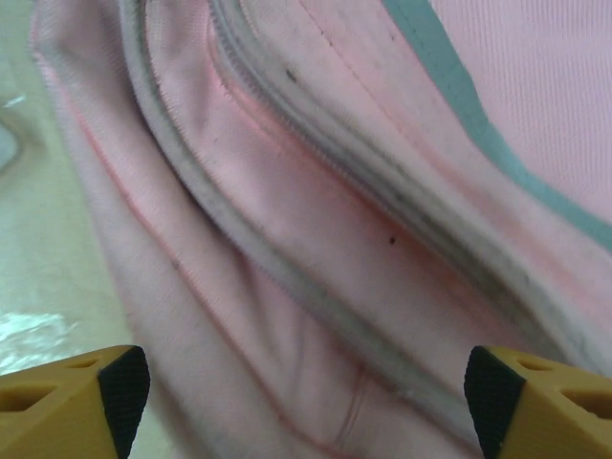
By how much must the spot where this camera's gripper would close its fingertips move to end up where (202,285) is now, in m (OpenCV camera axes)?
(-0.041, -0.014, 0.049)

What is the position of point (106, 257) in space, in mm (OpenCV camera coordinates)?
(-76, 11, 140)

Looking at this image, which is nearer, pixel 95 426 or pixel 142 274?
pixel 95 426

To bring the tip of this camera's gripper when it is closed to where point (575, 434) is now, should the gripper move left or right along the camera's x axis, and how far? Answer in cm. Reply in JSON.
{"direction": "right", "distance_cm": 4.1}

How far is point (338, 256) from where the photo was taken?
14.4cm

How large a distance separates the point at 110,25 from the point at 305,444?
0.174 metres

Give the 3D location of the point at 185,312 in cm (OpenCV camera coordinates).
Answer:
(-4.6, 3.1, 14.0)

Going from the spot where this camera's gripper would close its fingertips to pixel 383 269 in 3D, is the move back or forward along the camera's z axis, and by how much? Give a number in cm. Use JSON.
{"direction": "forward", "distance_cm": 5.3}

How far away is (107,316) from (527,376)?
137 mm

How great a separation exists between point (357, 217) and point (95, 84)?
0.108m

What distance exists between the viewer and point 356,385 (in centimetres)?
14.8

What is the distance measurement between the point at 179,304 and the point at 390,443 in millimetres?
99

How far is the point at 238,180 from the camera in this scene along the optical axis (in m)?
0.141

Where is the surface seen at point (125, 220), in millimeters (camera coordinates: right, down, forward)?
(-68, -3, 138)

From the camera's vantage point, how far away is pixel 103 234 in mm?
138

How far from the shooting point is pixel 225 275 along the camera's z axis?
0.144m

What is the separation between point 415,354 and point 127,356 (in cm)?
10.4

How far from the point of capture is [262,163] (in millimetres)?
143

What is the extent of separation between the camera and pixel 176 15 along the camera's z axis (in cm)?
13.5

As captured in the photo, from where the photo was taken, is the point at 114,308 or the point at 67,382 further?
the point at 114,308

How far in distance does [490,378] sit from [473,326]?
0.072m

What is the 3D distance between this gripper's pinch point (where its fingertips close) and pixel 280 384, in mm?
60

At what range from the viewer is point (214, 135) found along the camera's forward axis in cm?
14.0

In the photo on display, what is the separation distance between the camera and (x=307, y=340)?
14.8cm

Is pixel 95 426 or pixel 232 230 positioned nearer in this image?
pixel 95 426
